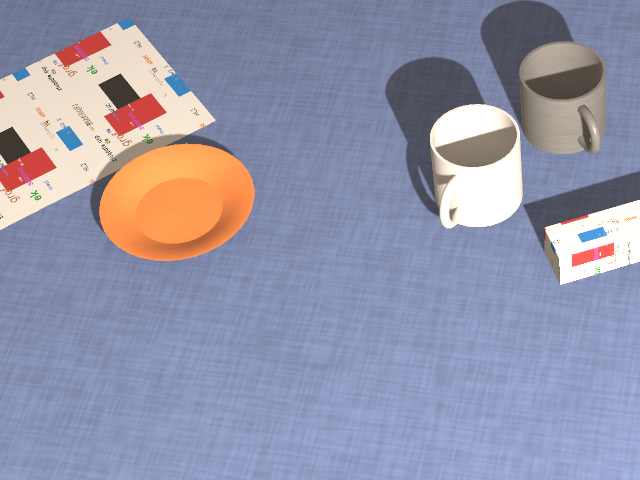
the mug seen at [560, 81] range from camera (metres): 2.00
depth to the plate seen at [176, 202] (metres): 1.98
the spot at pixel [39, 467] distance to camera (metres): 1.78
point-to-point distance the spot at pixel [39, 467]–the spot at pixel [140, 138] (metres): 0.43
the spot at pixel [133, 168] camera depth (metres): 2.00
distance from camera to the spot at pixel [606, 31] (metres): 2.08
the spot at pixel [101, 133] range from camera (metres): 2.06
